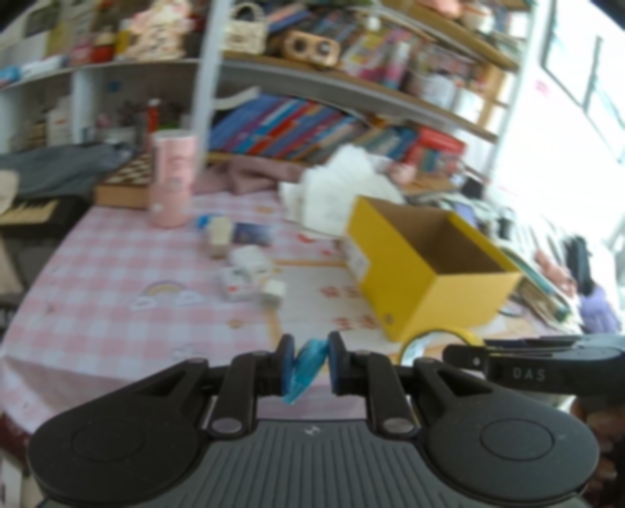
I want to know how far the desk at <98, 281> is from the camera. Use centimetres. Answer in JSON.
{"result_cm": 33.0}
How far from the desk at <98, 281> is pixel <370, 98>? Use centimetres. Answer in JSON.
{"result_cm": 96.0}
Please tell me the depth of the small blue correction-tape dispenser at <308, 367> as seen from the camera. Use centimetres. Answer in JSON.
{"result_cm": 12.7}
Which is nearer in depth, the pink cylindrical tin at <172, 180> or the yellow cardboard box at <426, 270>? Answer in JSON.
{"result": "yellow cardboard box"}
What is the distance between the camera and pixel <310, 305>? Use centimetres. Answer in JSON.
{"result_cm": 40.7}
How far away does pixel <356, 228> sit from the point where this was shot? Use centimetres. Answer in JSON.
{"result_cm": 47.8}
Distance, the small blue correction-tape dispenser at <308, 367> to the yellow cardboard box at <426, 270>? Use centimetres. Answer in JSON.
{"result_cm": 24.9}
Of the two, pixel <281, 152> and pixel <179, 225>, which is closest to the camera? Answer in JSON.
{"result": "pixel <179, 225>"}
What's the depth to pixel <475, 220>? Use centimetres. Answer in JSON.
{"result_cm": 74.2}
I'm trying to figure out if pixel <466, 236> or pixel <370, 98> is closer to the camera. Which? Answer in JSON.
{"result": "pixel <466, 236>"}
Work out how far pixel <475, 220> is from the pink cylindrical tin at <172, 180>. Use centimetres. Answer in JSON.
{"result_cm": 76.6}
